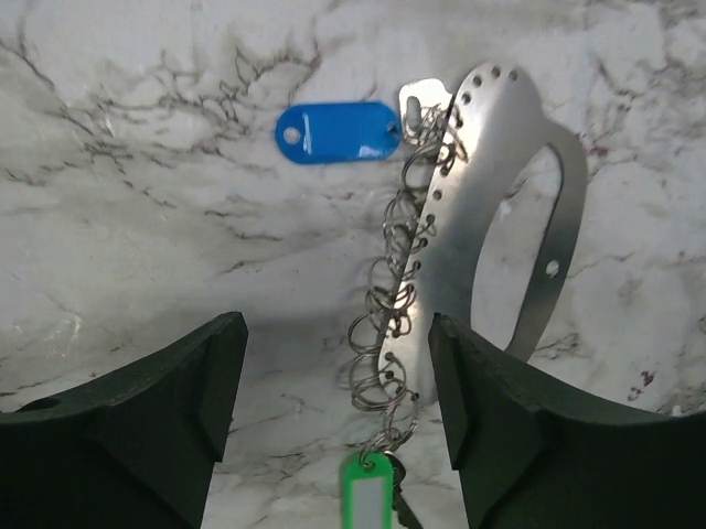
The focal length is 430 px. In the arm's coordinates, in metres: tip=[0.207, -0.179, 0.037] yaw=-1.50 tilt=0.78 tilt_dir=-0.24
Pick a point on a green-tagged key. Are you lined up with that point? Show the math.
Green-tagged key: pixel (366, 484)
Spot straight below the gripper: (320, 307)
Error right in the image ~ 0.020 m
Error up in the image ~ -0.084 m
Image right, in the arm's axes = (cos(yaw), sin(yaw)) = (cos(-1.50), sin(-1.50)) = (0.071, -0.997)
Image up, in the arm's axes = (-sin(yaw), cos(yaw)) = (0.997, 0.071)
Move = error right * image right + error up * image up = 0.020 * (0.071, -0.997) + (-0.084) * (0.997, 0.071) = (-0.082, -0.026) m
New position = tip + move = (0.207, -0.179) + (-0.082, -0.026) = (0.125, -0.205) m
Length of the move = sqrt((-0.082)**2 + (-0.026)**2) = 0.086 m
Lined up (within 0.02 m)? 0.086 >= 0.02, so no
